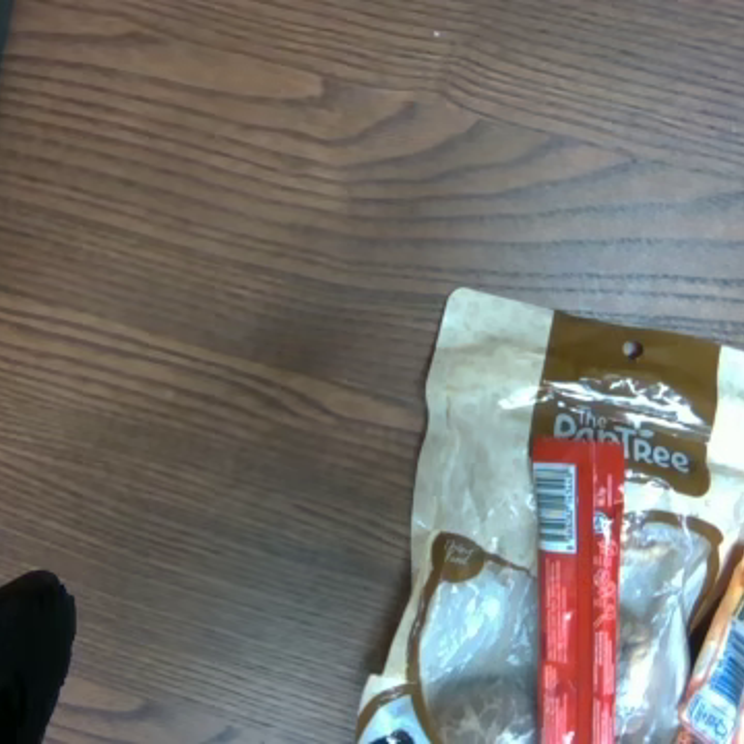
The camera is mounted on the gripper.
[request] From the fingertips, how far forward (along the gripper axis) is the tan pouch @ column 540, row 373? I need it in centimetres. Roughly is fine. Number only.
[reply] 17
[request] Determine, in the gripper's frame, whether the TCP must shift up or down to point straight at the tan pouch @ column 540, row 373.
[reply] down
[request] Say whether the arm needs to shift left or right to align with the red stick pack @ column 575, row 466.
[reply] right
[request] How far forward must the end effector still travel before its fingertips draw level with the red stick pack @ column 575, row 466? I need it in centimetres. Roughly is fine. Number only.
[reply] 14
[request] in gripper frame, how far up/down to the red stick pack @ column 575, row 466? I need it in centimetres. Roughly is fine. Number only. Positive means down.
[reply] +7
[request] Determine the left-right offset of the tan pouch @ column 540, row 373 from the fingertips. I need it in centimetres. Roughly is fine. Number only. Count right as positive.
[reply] +5
